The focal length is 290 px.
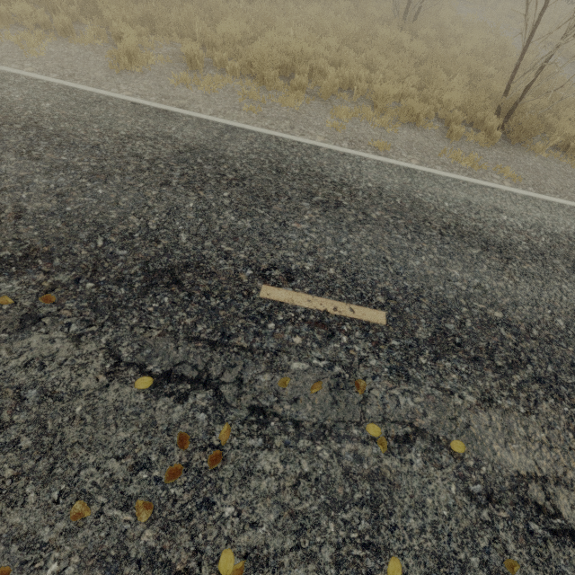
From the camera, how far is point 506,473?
2.66m

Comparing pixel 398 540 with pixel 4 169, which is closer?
pixel 398 540

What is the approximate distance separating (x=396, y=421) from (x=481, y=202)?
4375 mm

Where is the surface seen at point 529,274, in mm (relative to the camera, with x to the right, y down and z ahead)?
(3520, -189, 4180)

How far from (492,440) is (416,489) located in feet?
3.18

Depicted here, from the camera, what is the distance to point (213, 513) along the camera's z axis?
2.23 meters

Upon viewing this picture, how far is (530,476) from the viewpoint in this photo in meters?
2.68

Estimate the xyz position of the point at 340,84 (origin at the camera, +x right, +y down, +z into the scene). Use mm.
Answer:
(1378, -5245, 7410)

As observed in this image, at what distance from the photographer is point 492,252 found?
4.34 meters

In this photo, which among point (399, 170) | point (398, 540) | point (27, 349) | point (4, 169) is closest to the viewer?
point (398, 540)

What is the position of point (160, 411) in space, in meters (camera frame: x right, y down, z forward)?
(-1.12, 1.10, 2.53)

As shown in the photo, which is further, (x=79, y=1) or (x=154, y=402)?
(x=79, y=1)

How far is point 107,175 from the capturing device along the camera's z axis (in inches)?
159

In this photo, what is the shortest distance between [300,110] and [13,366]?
21.8ft

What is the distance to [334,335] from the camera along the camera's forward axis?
317 centimetres

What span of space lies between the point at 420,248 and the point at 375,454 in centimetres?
283

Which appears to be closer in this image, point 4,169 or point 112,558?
point 112,558

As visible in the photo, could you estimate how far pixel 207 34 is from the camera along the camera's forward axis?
7.18 m

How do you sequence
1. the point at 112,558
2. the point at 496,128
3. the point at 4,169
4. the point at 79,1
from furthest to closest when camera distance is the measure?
1. the point at 79,1
2. the point at 496,128
3. the point at 4,169
4. the point at 112,558

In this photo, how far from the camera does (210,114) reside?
5.75 meters

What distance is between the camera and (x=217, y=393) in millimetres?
2678

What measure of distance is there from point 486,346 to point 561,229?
133 inches

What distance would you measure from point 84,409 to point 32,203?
276cm
